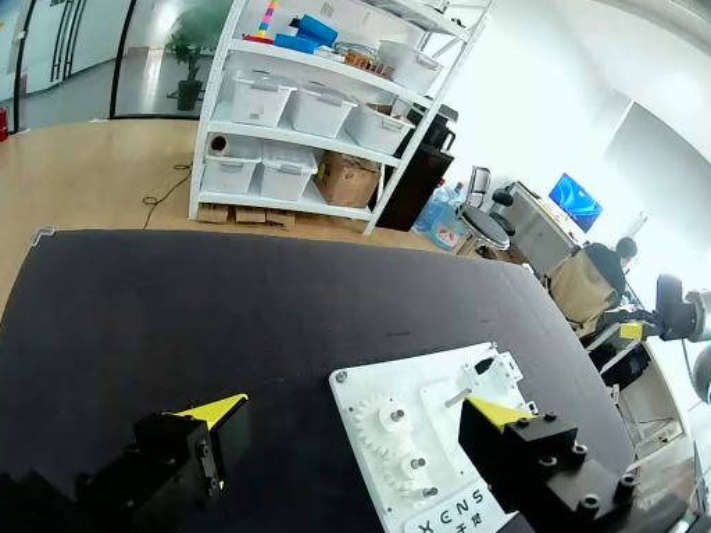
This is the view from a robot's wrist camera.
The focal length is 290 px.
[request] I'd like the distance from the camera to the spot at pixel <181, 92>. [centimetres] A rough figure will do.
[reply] Roughly 177 centimetres.
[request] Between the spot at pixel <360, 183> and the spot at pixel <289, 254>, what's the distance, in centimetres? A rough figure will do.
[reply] Roughly 131 centimetres in a straight line.
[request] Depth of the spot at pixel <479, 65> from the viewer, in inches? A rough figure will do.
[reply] The spot at pixel <479, 65> sits about 66 inches away.
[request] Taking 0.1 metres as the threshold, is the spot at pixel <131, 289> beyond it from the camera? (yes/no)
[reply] Yes.
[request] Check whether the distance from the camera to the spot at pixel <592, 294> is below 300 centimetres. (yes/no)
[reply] Yes.
